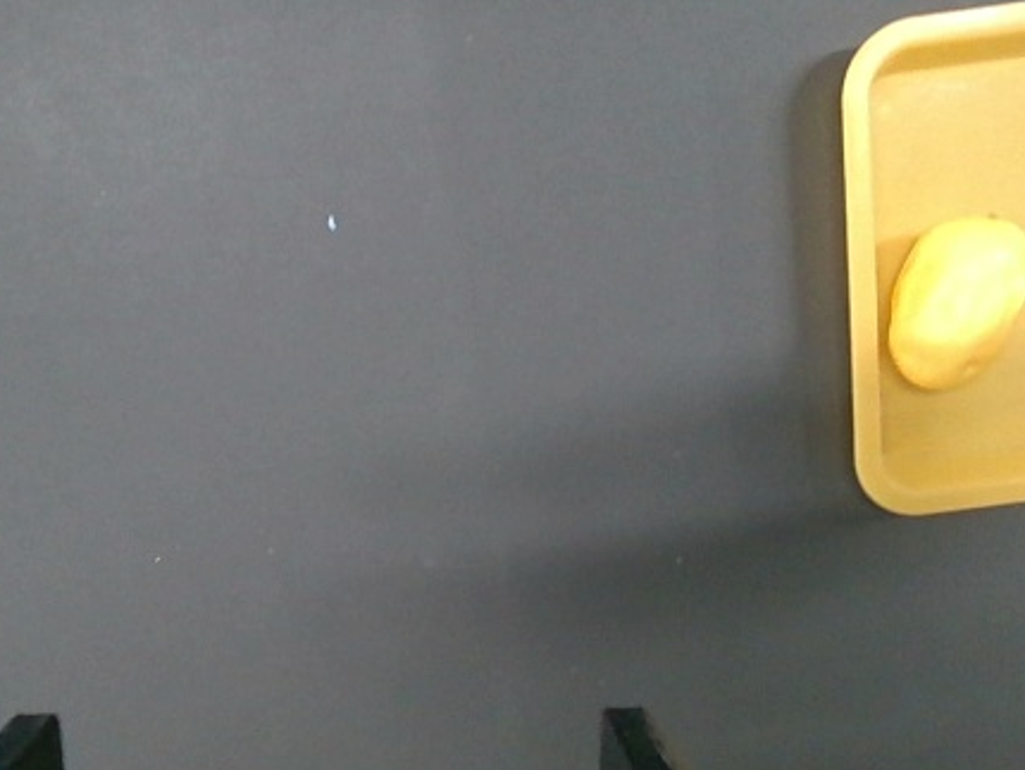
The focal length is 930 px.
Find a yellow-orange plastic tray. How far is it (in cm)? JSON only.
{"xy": [1009, 113], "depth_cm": 49.7}
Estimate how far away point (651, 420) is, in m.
0.534
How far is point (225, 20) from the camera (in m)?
0.489
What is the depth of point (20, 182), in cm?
50.5
